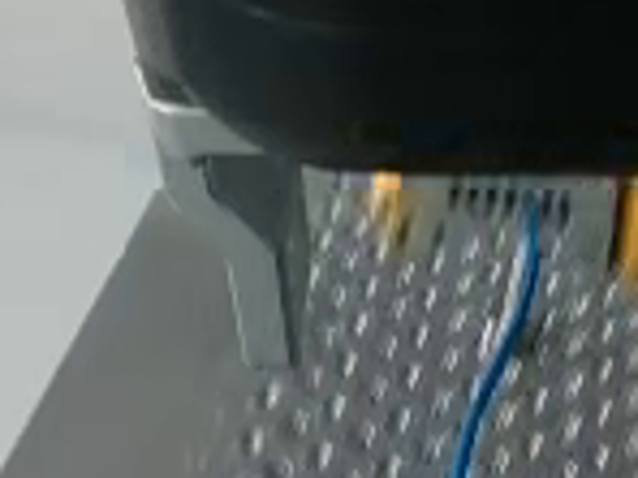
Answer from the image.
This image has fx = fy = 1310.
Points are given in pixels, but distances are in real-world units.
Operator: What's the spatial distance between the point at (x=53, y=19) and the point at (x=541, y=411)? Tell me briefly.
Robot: Around 127 cm.
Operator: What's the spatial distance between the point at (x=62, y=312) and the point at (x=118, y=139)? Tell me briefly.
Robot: Around 31 cm.
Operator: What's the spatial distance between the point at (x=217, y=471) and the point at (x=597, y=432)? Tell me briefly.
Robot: Around 11 cm.
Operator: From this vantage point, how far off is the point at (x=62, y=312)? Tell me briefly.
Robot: Maybe 142 cm.
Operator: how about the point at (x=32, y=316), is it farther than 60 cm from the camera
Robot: Yes
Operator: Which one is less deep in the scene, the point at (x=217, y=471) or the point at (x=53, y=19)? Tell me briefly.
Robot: Going with the point at (x=217, y=471).
